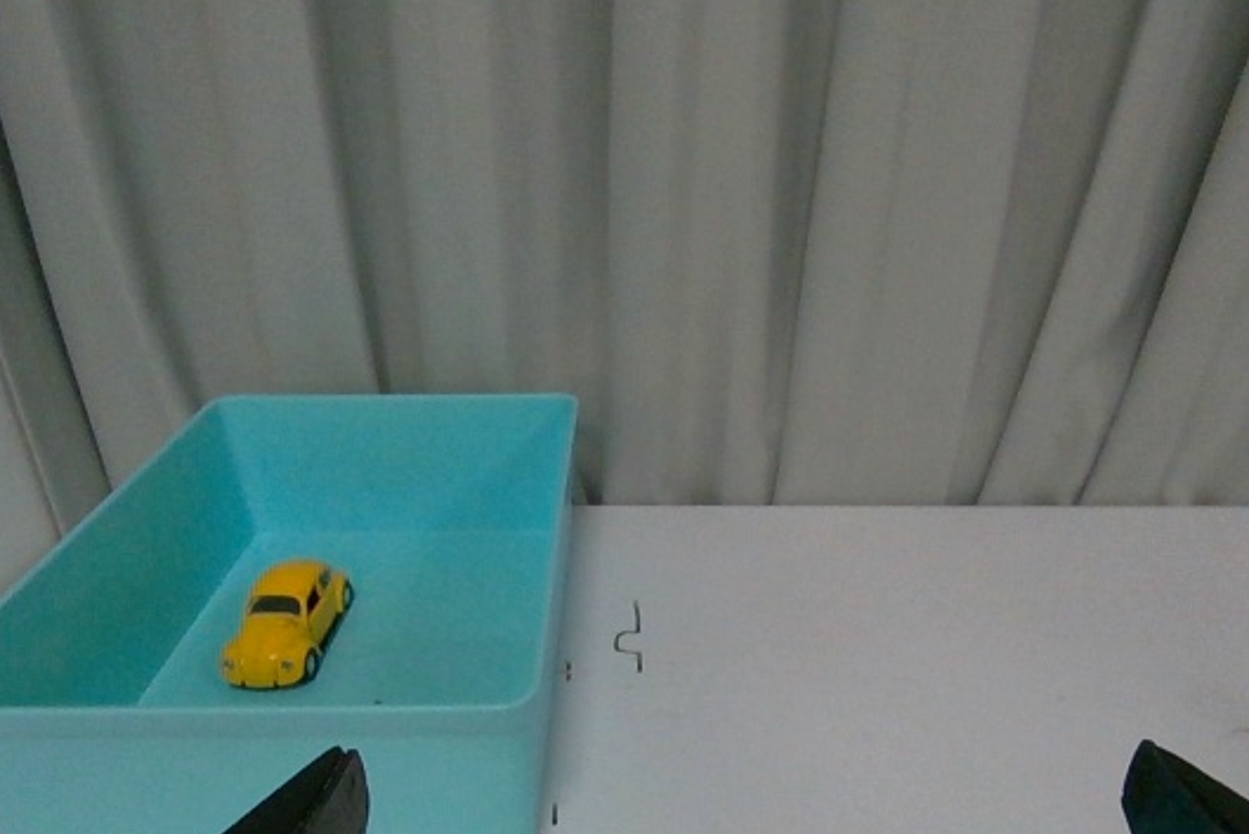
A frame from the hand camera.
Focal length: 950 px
To get the yellow beetle toy out of the picture by the shortest sideways route, do I slide it right or left?
(A) right
(B) left
=> B
Would a gripper starting at the right edge of the image have less or more risk of hitting the yellow beetle toy than one at the left edge?
(A) less
(B) more
=> A
